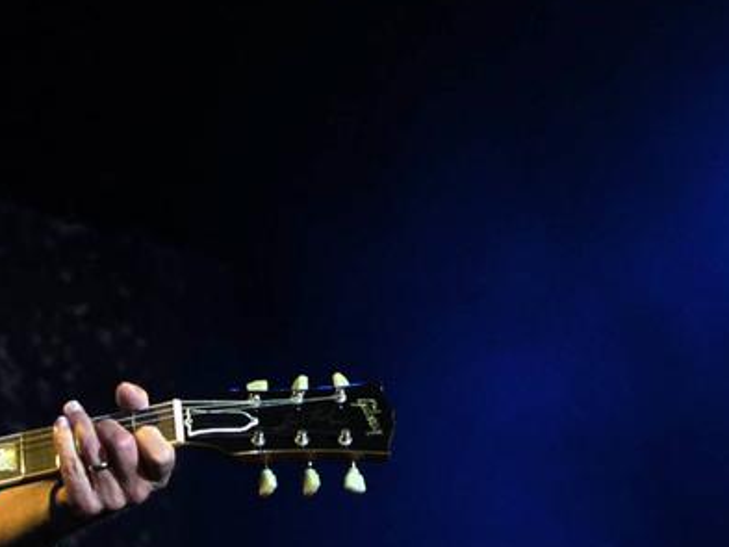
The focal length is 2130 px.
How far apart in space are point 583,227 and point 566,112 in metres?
0.53

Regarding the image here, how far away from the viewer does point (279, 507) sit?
7917 mm

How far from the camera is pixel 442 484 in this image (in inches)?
313

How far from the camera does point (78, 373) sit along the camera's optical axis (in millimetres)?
7643

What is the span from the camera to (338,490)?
7.95 meters

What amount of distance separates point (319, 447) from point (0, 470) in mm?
460

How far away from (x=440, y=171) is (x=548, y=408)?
977 mm

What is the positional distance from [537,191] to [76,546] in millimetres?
2087

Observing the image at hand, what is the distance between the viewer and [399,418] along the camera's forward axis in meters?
7.70

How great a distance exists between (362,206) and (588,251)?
0.87 meters

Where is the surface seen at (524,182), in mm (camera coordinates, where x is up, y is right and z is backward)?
(333, 582, -7804)

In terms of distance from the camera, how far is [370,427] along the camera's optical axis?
3.08 meters

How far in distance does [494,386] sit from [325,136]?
115cm

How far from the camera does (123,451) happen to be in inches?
113

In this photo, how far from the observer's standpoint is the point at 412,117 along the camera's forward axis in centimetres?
764

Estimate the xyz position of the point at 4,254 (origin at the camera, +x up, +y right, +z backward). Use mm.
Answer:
(67, -1296, -7658)

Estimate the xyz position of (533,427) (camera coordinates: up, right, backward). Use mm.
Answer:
(-571, 627, -7999)

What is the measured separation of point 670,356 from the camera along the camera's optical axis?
7940 mm
